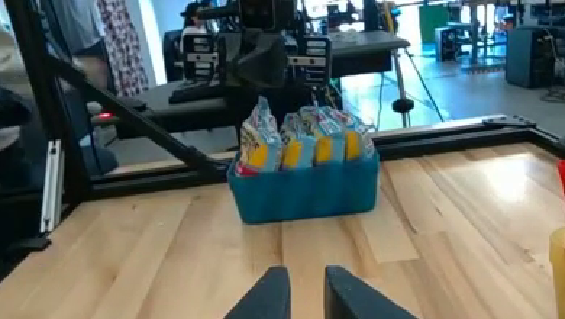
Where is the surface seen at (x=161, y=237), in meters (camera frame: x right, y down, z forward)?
(-0.155, 0.099, 0.586)

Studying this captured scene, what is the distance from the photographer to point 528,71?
15.947 ft

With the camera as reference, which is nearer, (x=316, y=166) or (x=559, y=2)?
(x=316, y=166)

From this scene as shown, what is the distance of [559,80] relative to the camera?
4806 millimetres

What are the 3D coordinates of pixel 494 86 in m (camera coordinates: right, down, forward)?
(2.247, -0.764, 5.142)

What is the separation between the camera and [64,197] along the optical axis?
0.744 meters

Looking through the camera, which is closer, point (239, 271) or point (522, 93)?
point (239, 271)

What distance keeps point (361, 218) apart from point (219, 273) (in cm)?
18.6

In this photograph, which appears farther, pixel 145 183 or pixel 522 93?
pixel 522 93

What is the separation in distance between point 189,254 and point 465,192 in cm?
35.0

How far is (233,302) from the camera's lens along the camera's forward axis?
426mm

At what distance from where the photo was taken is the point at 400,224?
53.5 cm

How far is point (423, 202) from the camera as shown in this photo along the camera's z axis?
583 millimetres

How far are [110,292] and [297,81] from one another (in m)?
0.322

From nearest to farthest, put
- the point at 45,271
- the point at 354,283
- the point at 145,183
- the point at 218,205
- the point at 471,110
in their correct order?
the point at 354,283 < the point at 45,271 < the point at 218,205 < the point at 145,183 < the point at 471,110

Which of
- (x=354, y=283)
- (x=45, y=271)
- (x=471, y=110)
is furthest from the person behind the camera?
(x=471, y=110)

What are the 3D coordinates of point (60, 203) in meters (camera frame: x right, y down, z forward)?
(-0.338, 0.067, 0.695)

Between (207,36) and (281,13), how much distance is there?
0.307 feet

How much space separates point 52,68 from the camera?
0.698 meters

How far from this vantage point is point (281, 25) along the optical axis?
1.898ft

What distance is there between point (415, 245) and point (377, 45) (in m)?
0.683

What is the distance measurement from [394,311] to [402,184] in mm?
584

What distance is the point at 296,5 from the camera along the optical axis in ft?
1.925
